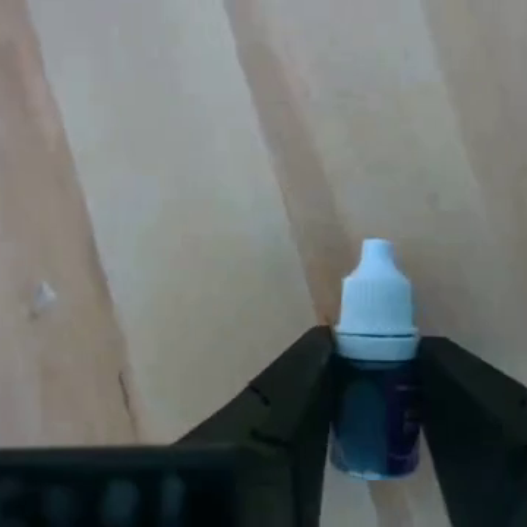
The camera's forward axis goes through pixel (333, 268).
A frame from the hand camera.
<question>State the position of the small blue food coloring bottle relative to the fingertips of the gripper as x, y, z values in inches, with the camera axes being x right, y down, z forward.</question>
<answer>(-0.1, 0.1, -0.6)</answer>
